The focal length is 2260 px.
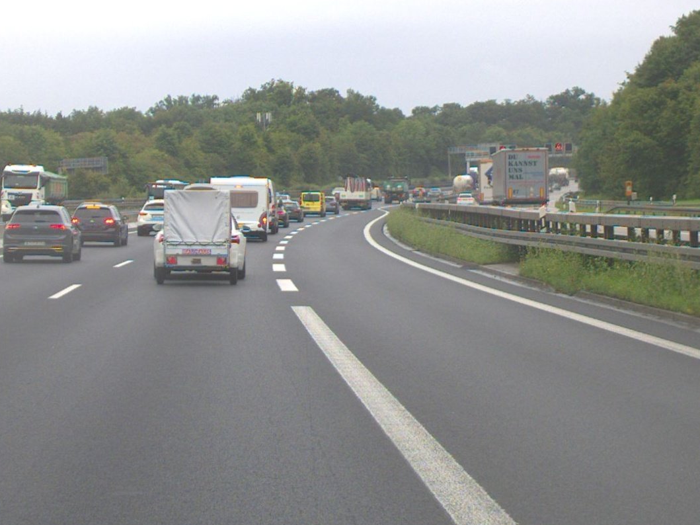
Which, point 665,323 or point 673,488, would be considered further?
point 665,323

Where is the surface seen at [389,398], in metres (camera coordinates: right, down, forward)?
(0.31, 1.06, 17.89)

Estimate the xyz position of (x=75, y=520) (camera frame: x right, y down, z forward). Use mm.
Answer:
(-1321, 1236, 10878)

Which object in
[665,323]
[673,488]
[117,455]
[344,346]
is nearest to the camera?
[673,488]

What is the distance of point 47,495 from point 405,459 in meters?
2.86

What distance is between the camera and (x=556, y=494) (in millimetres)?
12160

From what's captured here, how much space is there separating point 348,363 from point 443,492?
964cm

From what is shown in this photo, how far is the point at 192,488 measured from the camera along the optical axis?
12.2 meters

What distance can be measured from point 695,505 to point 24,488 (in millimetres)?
3525

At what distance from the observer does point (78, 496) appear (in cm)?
1175

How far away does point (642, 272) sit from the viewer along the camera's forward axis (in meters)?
37.1

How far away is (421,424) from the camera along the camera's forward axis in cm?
1586

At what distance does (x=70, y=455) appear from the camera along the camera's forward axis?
13902mm

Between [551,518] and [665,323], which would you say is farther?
[665,323]

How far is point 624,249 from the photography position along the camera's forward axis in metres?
40.0

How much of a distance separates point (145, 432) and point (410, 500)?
165 inches

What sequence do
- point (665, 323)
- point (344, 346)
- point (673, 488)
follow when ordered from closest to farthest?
point (673, 488)
point (344, 346)
point (665, 323)

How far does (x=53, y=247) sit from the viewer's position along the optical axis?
184 ft

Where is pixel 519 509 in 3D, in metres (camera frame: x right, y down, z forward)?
(0.85, 1.23, 11.42)

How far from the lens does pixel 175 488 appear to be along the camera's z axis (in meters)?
12.1

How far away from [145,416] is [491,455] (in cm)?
321

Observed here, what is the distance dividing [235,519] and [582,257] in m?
33.4
